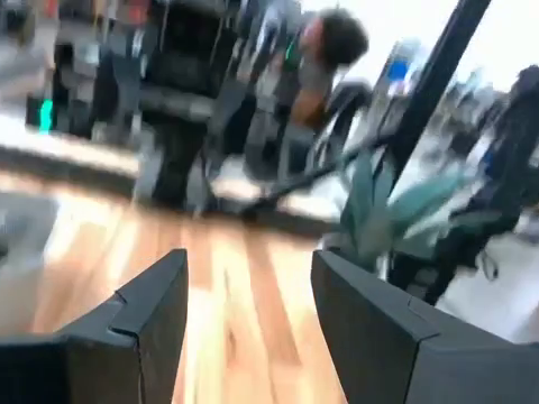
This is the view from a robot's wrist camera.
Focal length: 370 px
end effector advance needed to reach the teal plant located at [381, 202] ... 13.1 in
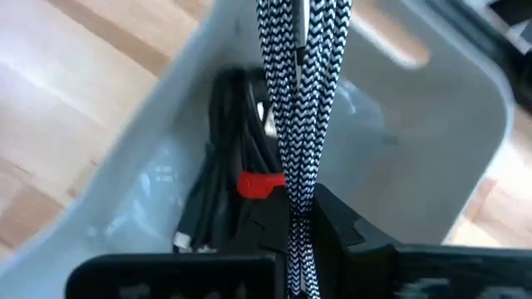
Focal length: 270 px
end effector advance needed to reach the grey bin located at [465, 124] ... 4.0 in
